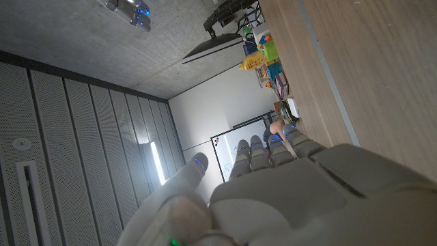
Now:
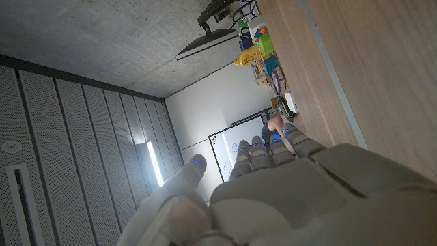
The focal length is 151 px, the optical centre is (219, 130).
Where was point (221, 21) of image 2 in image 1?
[226, 26]
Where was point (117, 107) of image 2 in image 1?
[122, 107]
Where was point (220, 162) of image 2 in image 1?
[221, 163]
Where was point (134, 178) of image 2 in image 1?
[137, 177]
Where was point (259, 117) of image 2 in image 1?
[262, 120]
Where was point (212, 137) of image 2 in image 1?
[214, 139]
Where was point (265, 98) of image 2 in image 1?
[267, 102]
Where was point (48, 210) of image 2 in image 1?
[54, 206]
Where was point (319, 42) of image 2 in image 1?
[320, 56]
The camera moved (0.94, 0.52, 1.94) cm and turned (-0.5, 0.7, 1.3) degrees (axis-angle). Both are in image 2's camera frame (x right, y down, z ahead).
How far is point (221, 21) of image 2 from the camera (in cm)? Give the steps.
Match in image 1: (226, 26)
Lens distortion: small, but non-square pixels can throw off triangulation
Depth: about 152.7 cm
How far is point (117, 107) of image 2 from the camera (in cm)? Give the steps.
Match in image 1: (122, 107)
Lens distortion: small
With the camera's turn undone = (122, 107) rotated by (0.5, -0.7, -1.3) degrees = (119, 108)
Disparity in x = 119 - 117 = 2 px, too small to triangulate
Depth: about 166.6 cm
